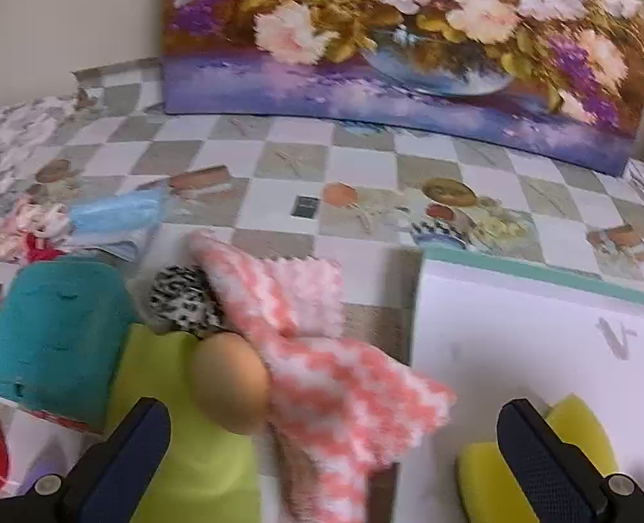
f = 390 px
Q: So which is further, the lime cloth located at (x=186, y=497) or the teal soft block located at (x=53, y=336)?
A: the lime cloth
Q: How far away from the viewer does the pink-and-white zigzag cloth located at (x=333, y=380) sit? Round it.
A: ~17 cm
Q: Can you tell how far the yellow sponge located at (x=499, y=508) is from the camera? Round it.
A: ~16 cm
Q: hey which is further back, the tan egg-shaped sponge located at (x=230, y=380) or the spot at (x=391, y=88)
A: the spot at (x=391, y=88)
Q: Say whether the spot at (x=114, y=295) sits closer to the lens than the spot at (x=338, y=32) does. True or false?
A: true
Q: Determine whether the spot at (x=377, y=254) is positioned farther from the camera than the spot at (x=214, y=438). True or false?
A: true
Q: Tell me the distance from the viewpoint to the spot at (x=515, y=23). Round it.
A: ~33 cm
